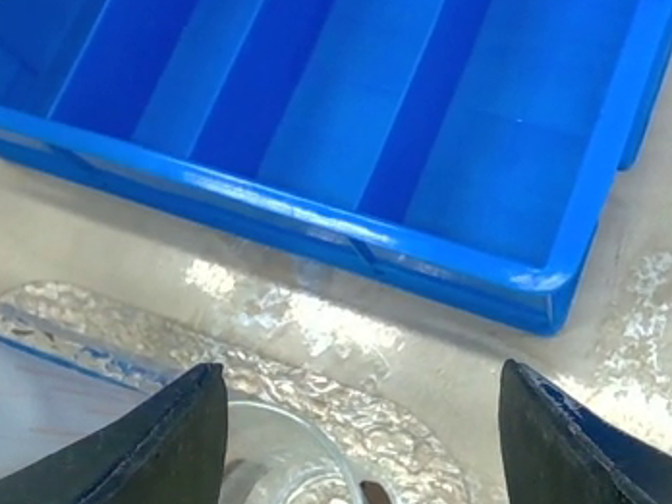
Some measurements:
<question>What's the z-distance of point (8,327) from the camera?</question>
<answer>16.1 in.</answer>
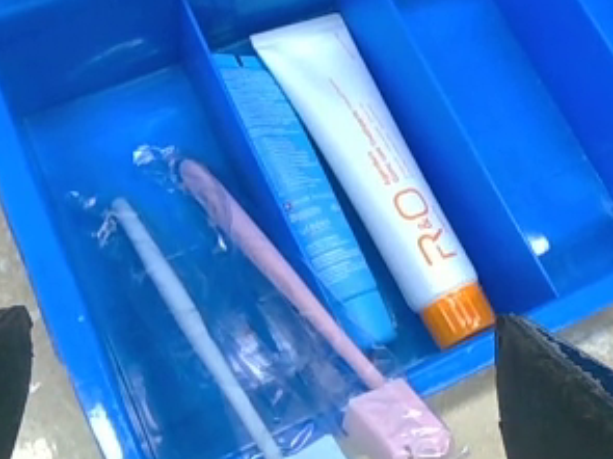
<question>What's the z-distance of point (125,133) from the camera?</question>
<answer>14.6 in.</answer>
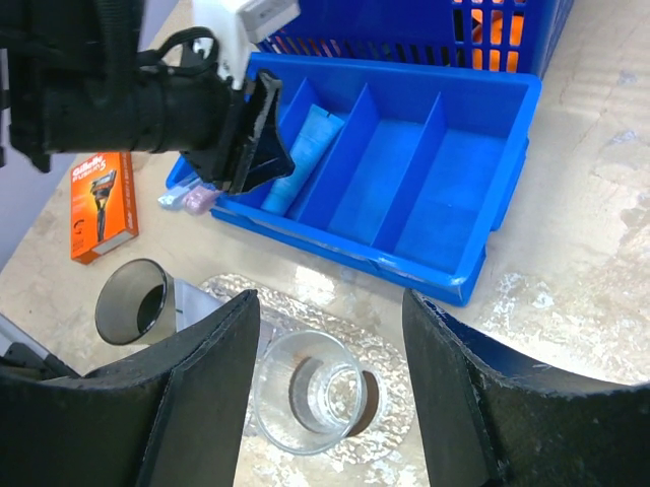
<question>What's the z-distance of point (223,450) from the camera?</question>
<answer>4.0 in.</answer>
